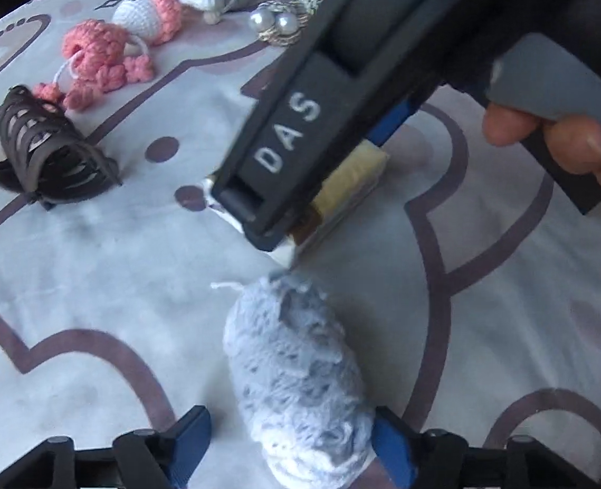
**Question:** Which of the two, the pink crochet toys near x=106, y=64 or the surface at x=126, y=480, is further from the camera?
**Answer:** The pink crochet toys near x=106, y=64 is more distant.

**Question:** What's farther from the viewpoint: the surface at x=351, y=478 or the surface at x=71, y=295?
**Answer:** My answer is the surface at x=71, y=295.

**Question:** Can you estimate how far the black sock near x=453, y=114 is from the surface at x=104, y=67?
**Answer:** This photo doesn't show any black sock.

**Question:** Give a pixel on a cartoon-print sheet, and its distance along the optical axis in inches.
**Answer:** x=27, y=413, 5.5 inches

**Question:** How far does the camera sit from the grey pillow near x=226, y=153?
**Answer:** No grey pillow in view, so I can't say.

